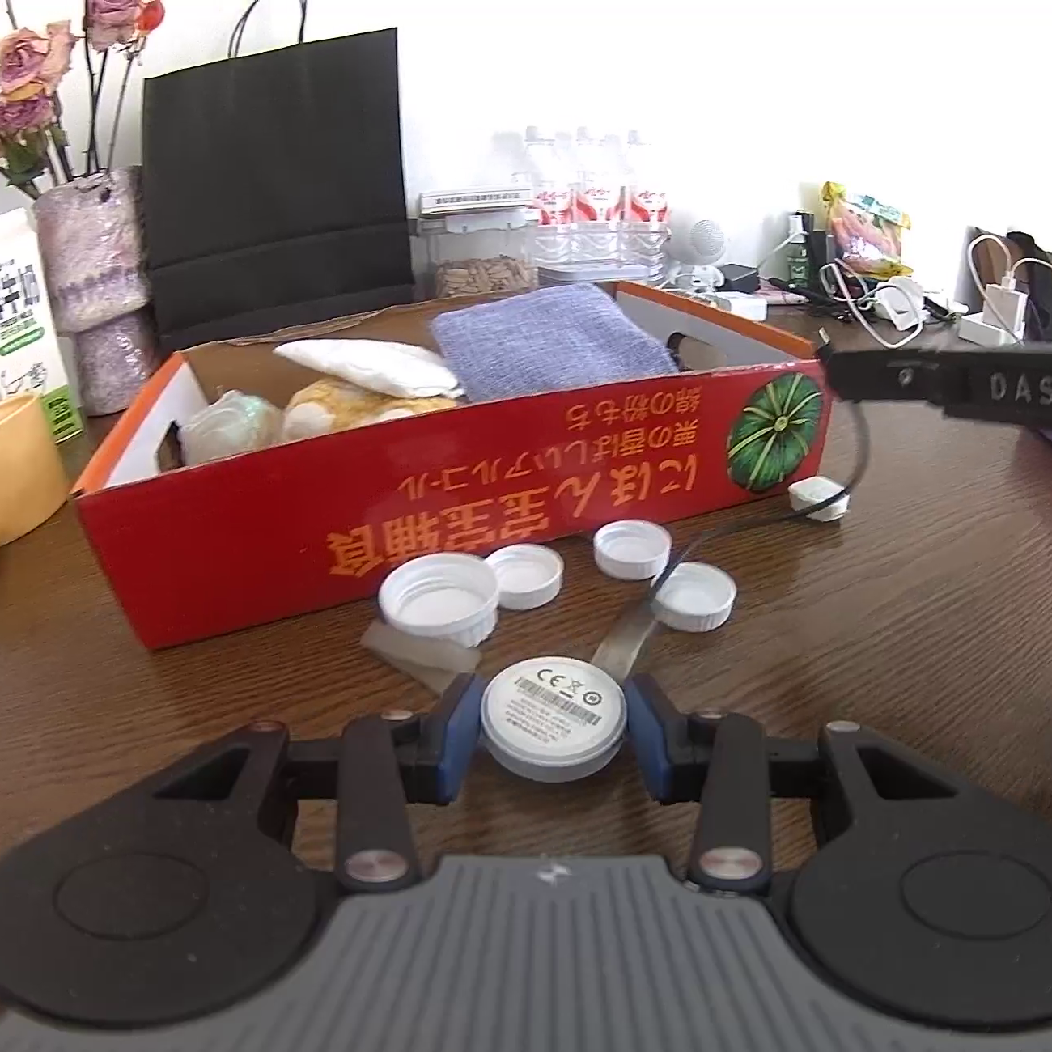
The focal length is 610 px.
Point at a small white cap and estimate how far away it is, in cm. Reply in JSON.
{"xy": [633, 549], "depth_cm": 23.9}
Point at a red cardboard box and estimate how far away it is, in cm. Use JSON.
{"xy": [205, 549], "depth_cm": 18.4}
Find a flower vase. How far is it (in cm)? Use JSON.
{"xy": [89, 221], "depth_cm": 36.2}
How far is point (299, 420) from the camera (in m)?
0.251
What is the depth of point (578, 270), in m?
0.561
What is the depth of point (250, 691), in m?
0.182
